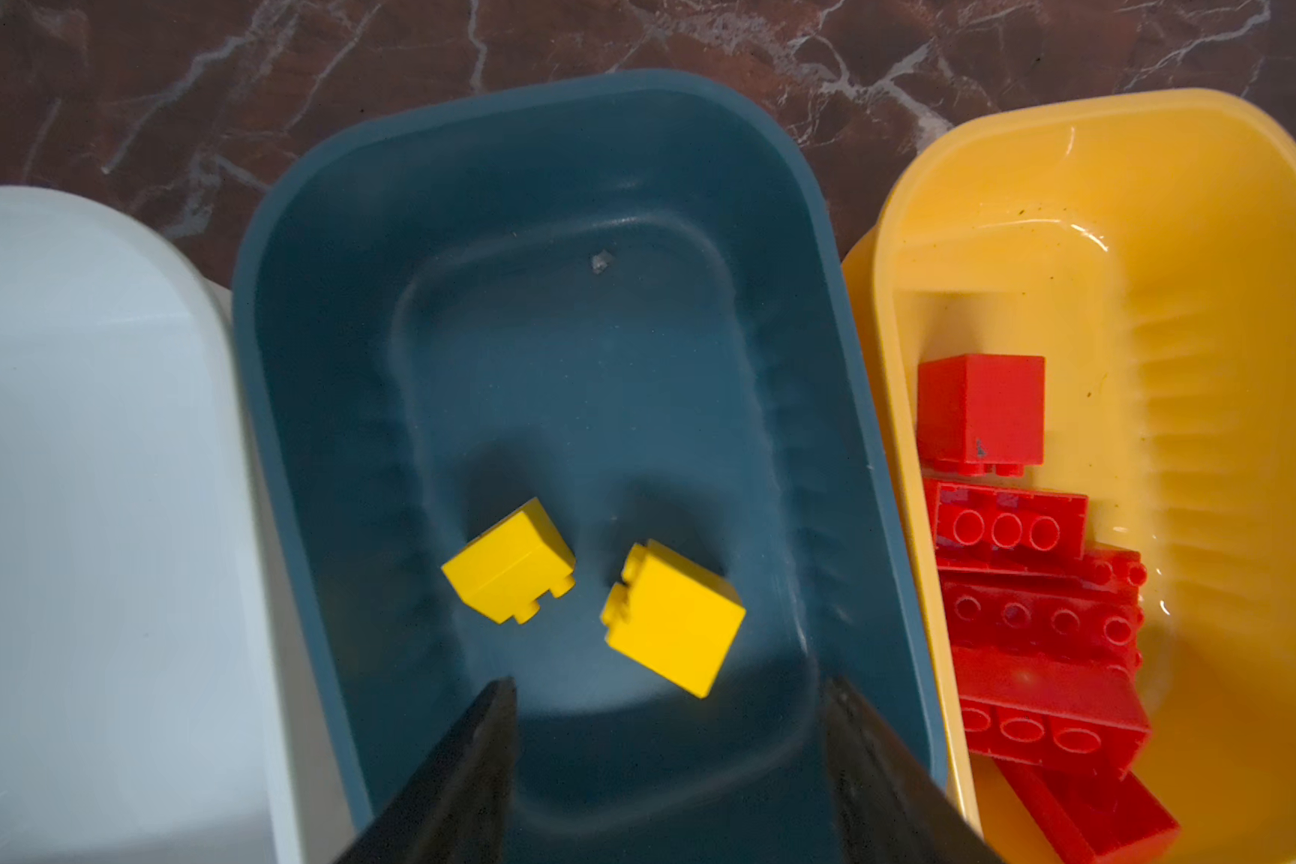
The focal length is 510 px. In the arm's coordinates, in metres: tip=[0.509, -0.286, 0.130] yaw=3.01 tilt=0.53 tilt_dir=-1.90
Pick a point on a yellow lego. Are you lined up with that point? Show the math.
Yellow lego: pixel (517, 563)
Going straight down, the gripper lands at: (635, 594)
Offset right in the picture ≈ -0.039 m
Offset up in the picture ≈ 0.011 m
Picture right, in the arm's axes = (cos(yaw), sin(yaw)) = (cos(3.01), sin(3.01)) = (-0.991, 0.131)
Picture up, in the arm's axes = (-sin(yaw), cos(yaw)) = (-0.131, -0.991)
Move = offset right × picture right + offset up × picture up = -0.039 × (-0.991, 0.131) + 0.011 × (-0.131, -0.991) = (0.037, -0.016) m
Goal = tip + move = (0.509, -0.286) + (0.037, -0.016) = (0.546, -0.302) m
Distance to move = √(0.037² + (-0.016)²) = 0.040 m
Lined up (within 0.02 m)? 0.040 ≥ 0.02, so no
